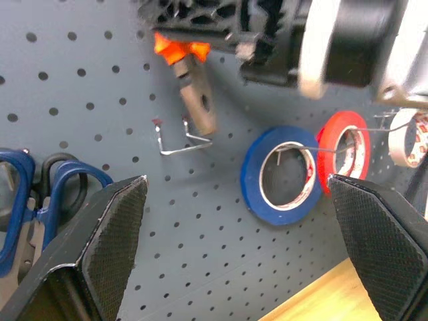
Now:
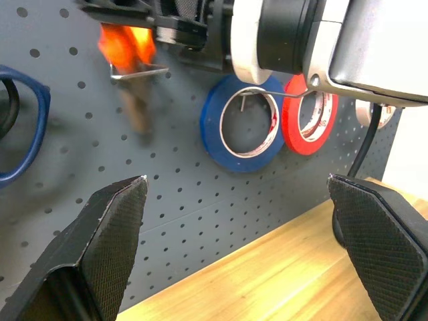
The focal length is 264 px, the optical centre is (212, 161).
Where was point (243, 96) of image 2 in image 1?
[279, 152]
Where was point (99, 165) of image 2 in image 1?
[151, 231]
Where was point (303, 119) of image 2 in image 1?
[337, 165]
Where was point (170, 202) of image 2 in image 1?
[215, 259]
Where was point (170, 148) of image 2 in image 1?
[214, 207]
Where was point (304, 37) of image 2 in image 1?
moved
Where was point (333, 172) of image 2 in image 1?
hidden
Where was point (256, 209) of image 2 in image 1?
[298, 259]
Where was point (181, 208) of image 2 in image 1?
[226, 264]
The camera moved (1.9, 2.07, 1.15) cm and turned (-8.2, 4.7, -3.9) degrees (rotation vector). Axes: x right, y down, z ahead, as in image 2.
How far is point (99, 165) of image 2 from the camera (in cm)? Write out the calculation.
Same point in image 1: (151, 231)
Lens distortion: small
Corrected for the turn = (151, 231) rotated by (8.2, -4.7, 3.9) degrees = (126, 188)
Shift in x = 126 − 99 = 27 px
Pixels from centre = 126 − 212 = -86 px
Depth = (focal length × move right − pixels from centre × move ahead) / shift = (264 × 1.9 − (-86) × 1.15) / 27 = (501.6 − (-98.9)) / 27 = 600.5 / 27 = 22.2 cm
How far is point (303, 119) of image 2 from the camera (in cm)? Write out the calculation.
Same point in image 1: (337, 165)
Lens distortion: small
Corrected for the turn = (337, 165) rotated by (8.2, -4.7, 3.9) degrees = (313, 135)
Shift in y = 135 − 119 = 16 px
Pixels from centre = 135 − 161 = -26 px
Depth = (focal length × move down − pixels from centre × move ahead) / shift = (264 × 2.07 − (-26) × 1.15) / 16 = (546.48 − (-29.9)) / 16 = 576.38 / 16 = 36.0 cm
